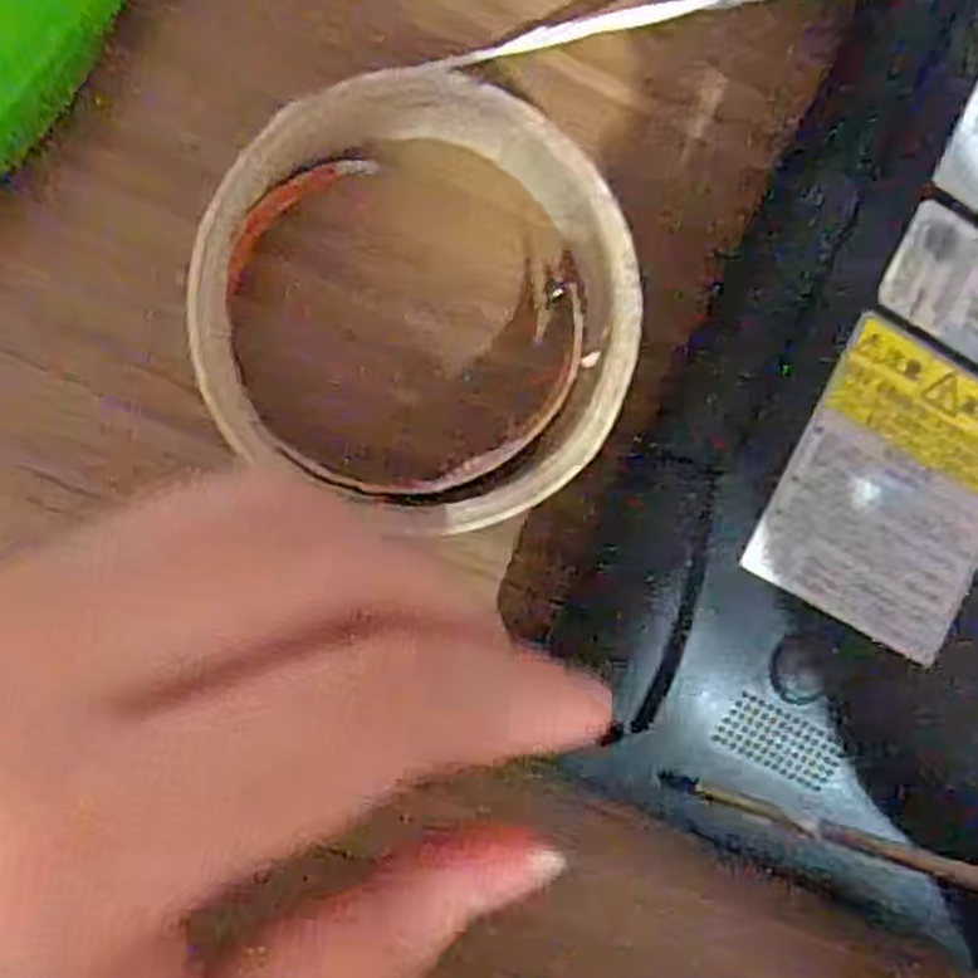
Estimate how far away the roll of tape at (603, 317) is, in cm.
18.9
